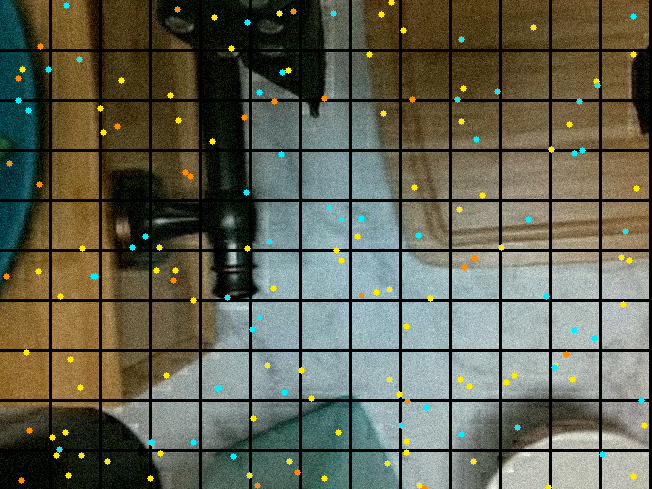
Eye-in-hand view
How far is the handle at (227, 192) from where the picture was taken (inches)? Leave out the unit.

12.6

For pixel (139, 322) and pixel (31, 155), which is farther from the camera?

pixel (139, 322)

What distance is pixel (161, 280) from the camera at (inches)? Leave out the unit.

14.0

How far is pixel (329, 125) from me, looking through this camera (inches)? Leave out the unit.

15.7

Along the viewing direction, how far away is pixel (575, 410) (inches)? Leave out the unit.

15.1

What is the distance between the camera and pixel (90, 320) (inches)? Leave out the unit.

11.6

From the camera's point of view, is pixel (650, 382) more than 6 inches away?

yes

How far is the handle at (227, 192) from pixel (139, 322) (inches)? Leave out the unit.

3.2

